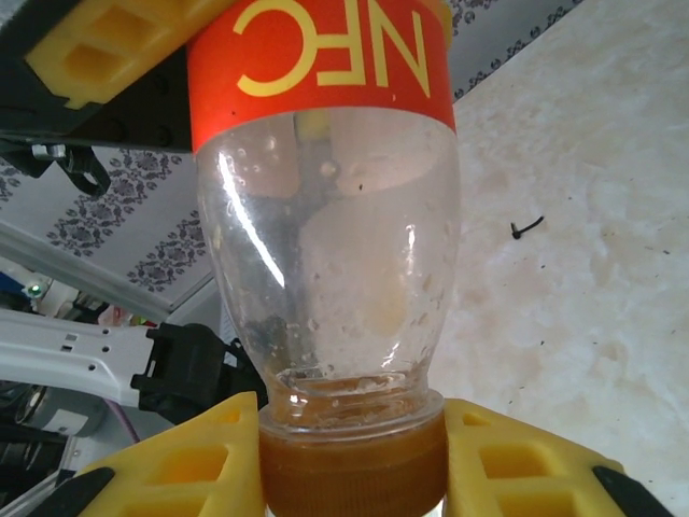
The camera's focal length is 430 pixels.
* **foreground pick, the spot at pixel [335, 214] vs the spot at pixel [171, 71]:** spot at pixel [335, 214]
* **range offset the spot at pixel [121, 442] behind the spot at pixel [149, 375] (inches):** 11.1
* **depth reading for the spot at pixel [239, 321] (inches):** 3.1
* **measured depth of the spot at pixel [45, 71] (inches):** 2.9
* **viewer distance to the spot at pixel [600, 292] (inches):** 12.1
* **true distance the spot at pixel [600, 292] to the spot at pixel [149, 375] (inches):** 14.9
